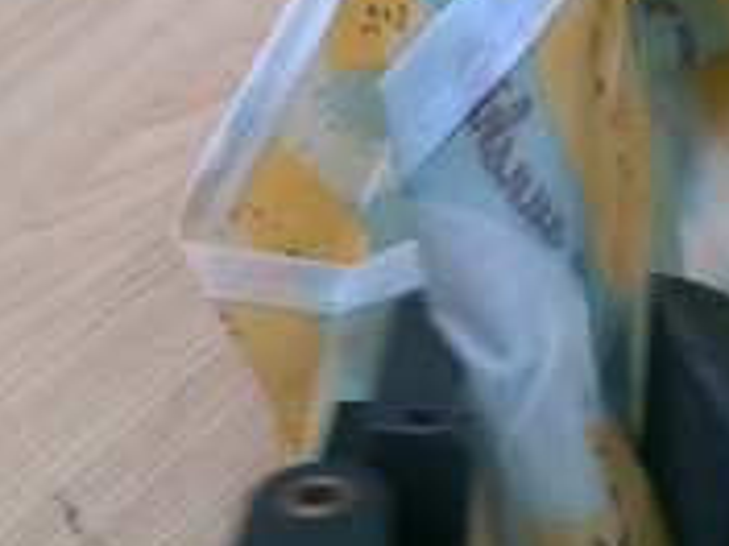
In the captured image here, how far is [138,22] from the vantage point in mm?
232

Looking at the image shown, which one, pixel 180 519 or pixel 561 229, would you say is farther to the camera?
pixel 180 519

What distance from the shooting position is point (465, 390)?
3.34 inches

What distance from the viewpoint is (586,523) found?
81 millimetres

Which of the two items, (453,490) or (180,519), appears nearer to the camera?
(453,490)

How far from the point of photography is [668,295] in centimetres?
9.7

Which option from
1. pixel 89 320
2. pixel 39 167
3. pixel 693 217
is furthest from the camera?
pixel 39 167

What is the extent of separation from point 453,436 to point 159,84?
0.17 metres

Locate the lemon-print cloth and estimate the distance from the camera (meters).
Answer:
(523, 221), 0.086 meters

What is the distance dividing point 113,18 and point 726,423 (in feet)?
0.66

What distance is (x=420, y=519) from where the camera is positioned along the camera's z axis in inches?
3.02

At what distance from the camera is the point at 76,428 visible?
0.18 metres

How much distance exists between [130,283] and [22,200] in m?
0.04

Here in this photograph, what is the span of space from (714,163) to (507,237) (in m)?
0.10

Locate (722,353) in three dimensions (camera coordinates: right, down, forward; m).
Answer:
(0.035, 0.008, 0.083)

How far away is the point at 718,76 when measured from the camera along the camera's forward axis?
17.5 cm

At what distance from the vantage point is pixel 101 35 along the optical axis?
23.3cm

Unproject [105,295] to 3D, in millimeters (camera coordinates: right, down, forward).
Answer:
(-54, 5, 197)
